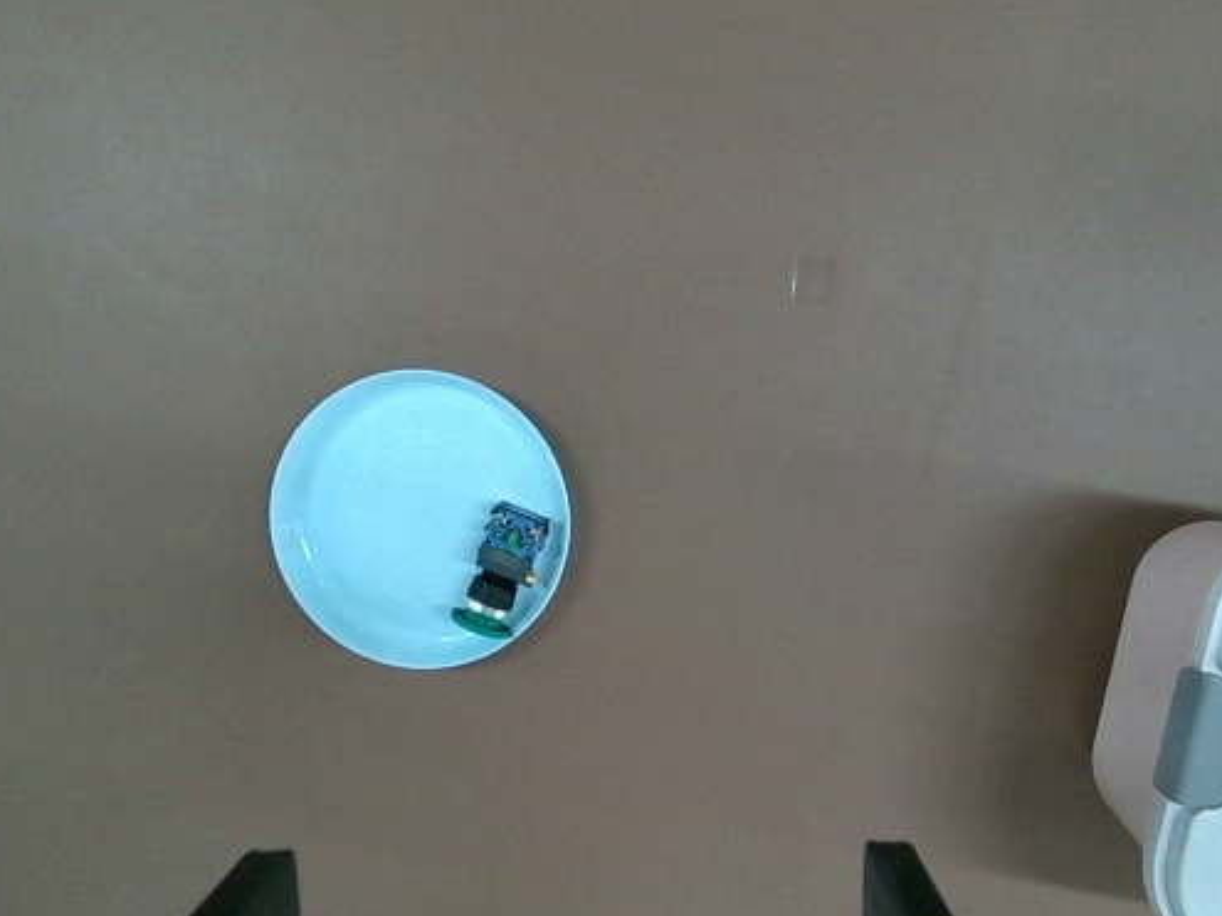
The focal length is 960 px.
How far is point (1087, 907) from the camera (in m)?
0.619
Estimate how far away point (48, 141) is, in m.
0.580
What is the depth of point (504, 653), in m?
0.610
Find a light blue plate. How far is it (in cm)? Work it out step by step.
Location: (381, 517)
Opposite edges: (270, 520), (573, 520)
Size in the image = 573 - 270 = 303 px
True size ~ 18.8 cm
Depth = focal length * true size / size in the image = 960 * 18.8 / 303 = 59.6 cm
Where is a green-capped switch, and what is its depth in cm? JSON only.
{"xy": [504, 571], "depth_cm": 57.5}
